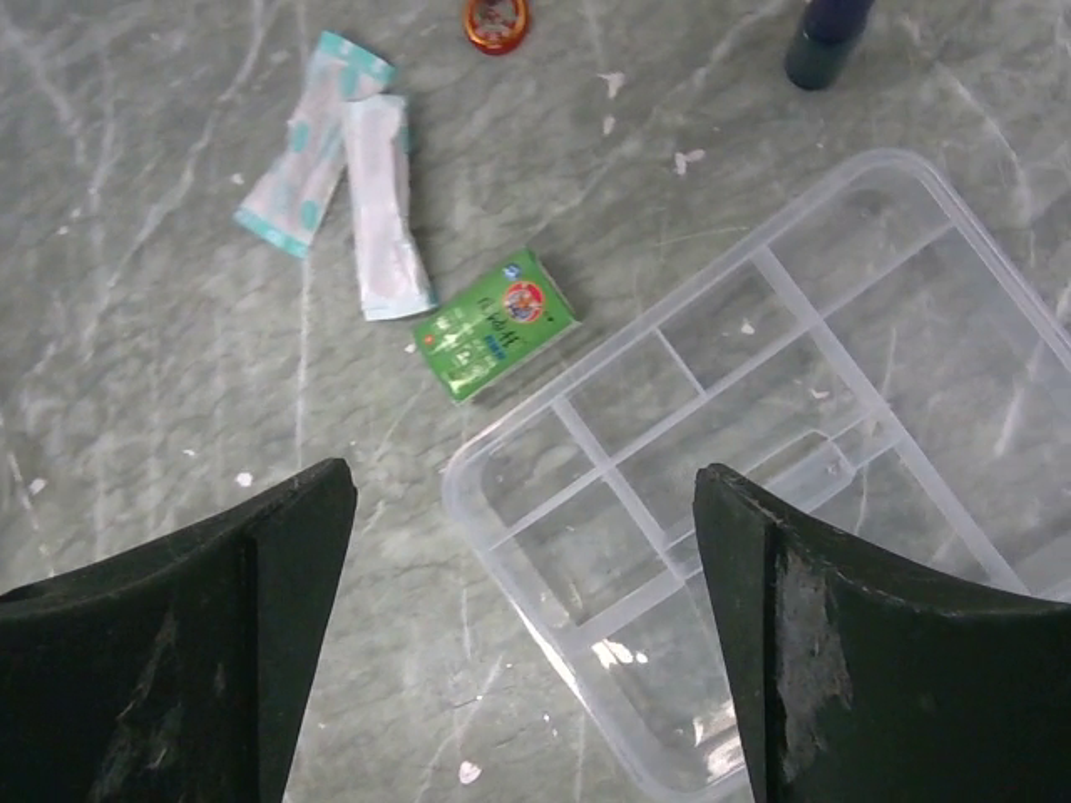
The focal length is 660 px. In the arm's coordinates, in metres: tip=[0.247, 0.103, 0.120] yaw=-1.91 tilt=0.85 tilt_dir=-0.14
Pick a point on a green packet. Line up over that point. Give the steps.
Green packet: pixel (511, 313)
Where the gripper would land: (602, 426)
Offset right in the image ≈ -0.032 m
Offset up in the image ≈ 0.043 m
Image right, in the arm's axes = (cos(yaw), sin(yaw)) = (cos(-1.91), sin(-1.91)) = (-0.333, -0.943)
Image up, in the arm's axes = (-sin(yaw), cos(yaw)) = (0.943, -0.333)
Move = offset right × image right + offset up × image up = -0.032 × (-0.333, -0.943) + 0.043 × (0.943, -0.333) = (0.051, 0.016) m
Goal = tip + move = (0.247, 0.103) + (0.051, 0.016) = (0.298, 0.119) m
Length of the move = √(0.051² + 0.016²) = 0.053 m
Lined up before the move (within 0.02 m)? 0.053 ≥ 0.02, so no
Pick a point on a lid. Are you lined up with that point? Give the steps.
Lid: pixel (860, 358)
Where the gripper would land: (602, 426)
Offset right in the image ≈ 0.094 m
Offset up in the image ≈ 0.027 m
Image right, in the arm's axes = (cos(yaw), sin(yaw)) = (cos(-1.91), sin(-1.91)) = (-0.333, -0.943)
Image up, in the arm's axes = (-sin(yaw), cos(yaw)) = (0.943, -0.333)
Move = offset right × image right + offset up × image up = 0.094 × (-0.333, -0.943) + 0.027 × (0.943, -0.333) = (-0.006, -0.098) m
Goal = tip + move = (0.247, 0.103) + (-0.006, -0.098) = (0.241, 0.005) m
Length of the move = √((-0.006)² + (-0.098)²) = 0.098 m
Lined up (within 0.02 m)? 0.098 ≥ 0.02, so no
